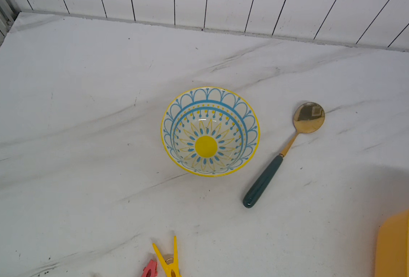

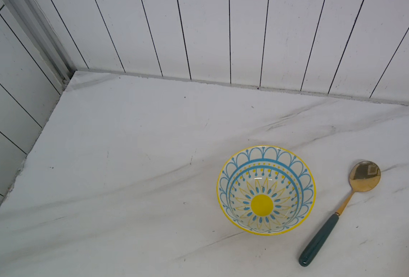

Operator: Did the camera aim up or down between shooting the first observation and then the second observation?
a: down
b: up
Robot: b
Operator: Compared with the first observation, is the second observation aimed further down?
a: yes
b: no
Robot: b
